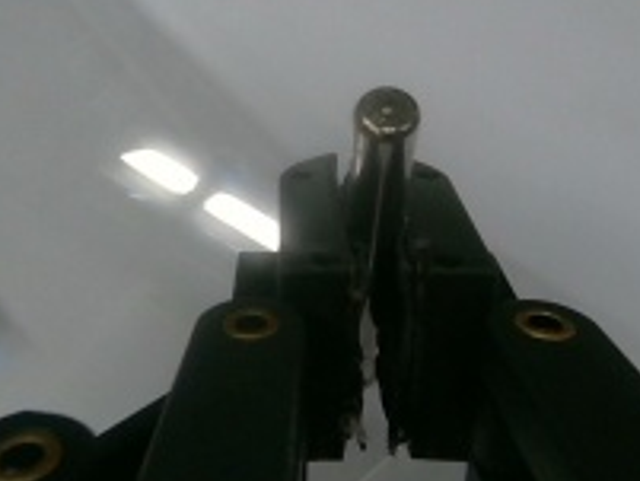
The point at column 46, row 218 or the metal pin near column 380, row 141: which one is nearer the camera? metal pin near column 380, row 141
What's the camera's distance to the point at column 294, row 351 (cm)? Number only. 6.9
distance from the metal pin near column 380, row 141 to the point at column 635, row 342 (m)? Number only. 0.090
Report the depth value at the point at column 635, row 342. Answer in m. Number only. 0.144
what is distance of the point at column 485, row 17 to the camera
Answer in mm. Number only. 183
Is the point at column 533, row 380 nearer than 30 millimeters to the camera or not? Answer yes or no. No
